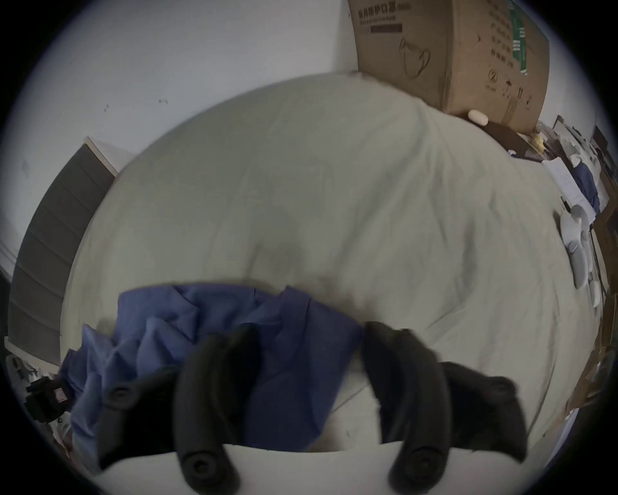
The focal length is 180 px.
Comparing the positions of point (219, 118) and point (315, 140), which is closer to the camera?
point (315, 140)

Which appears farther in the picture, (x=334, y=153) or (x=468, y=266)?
(x=334, y=153)

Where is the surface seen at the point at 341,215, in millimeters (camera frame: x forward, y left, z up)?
(161, -29, 29)

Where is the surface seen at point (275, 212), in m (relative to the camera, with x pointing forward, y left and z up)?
(0.176, 0.033, 0.034)

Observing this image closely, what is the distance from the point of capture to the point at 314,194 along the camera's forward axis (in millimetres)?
179

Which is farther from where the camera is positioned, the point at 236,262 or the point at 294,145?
the point at 294,145

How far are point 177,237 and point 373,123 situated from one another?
1.089ft

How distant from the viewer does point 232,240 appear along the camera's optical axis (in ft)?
0.557

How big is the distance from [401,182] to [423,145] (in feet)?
0.332

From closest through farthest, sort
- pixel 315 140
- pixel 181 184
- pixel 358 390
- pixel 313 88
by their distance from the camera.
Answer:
pixel 358 390, pixel 315 140, pixel 181 184, pixel 313 88

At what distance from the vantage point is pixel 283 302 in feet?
0.417

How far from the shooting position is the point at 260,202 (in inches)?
7.40

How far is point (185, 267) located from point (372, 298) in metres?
0.182

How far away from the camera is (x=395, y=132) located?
220 millimetres

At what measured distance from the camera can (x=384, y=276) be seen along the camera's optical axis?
0.128m

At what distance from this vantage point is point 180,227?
198 millimetres

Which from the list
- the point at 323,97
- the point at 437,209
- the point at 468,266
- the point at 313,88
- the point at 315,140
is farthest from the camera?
the point at 313,88

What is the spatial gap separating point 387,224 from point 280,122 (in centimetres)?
28.6

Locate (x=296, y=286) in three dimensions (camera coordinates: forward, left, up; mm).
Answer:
(136, 9, -29)

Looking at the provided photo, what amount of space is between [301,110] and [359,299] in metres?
0.374

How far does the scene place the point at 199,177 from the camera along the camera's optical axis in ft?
0.819

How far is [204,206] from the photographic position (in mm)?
206

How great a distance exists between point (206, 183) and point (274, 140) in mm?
123
